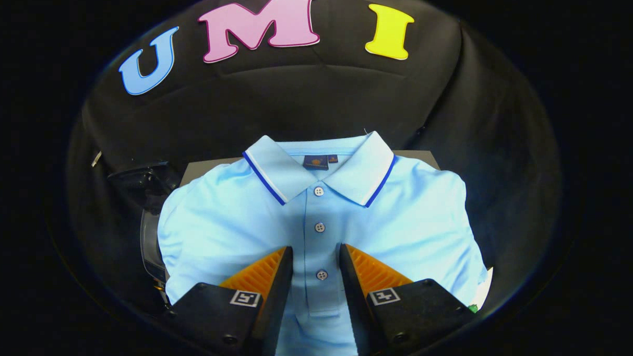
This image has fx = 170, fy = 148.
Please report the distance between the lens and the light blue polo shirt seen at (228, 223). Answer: 168 millimetres
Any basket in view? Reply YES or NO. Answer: NO
